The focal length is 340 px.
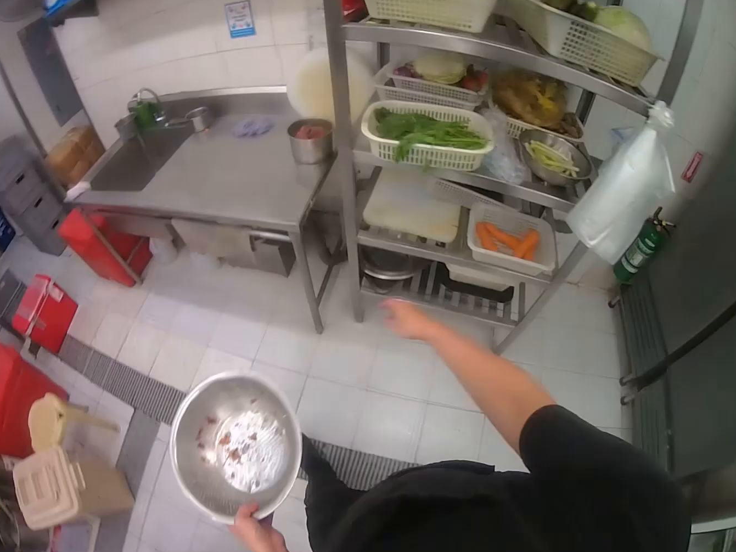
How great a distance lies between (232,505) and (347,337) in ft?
4.323

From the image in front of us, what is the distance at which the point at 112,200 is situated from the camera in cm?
123.8

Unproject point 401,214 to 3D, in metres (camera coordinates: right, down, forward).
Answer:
(0.122, -0.225, 1.215)

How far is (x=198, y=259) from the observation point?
1.976 meters

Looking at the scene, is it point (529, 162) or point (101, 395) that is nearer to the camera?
point (529, 162)

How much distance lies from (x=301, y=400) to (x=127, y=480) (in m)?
1.118

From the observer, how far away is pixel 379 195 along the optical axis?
1248mm

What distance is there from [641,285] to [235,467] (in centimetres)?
221.8

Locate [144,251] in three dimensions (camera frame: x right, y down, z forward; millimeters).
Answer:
(-1464, -183, 1869)

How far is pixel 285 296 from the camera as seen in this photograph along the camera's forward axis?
6.176ft

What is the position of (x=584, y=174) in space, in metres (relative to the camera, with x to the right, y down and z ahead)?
(0.648, -0.308, 0.828)

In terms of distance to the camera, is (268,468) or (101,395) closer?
(268,468)

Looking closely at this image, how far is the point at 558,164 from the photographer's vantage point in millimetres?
842

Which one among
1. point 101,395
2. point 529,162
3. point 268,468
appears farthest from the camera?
point 101,395

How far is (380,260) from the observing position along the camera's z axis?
1.499 metres

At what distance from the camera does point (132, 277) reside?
1.911 m

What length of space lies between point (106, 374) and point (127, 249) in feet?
2.668

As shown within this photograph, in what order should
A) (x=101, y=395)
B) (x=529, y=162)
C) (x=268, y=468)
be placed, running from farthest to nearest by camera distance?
(x=101, y=395) > (x=529, y=162) > (x=268, y=468)

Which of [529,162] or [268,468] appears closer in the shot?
[268,468]

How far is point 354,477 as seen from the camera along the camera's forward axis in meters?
1.235

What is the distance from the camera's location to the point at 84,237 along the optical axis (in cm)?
154.0

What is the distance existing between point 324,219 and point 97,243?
1478mm

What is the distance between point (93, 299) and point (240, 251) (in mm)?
1561
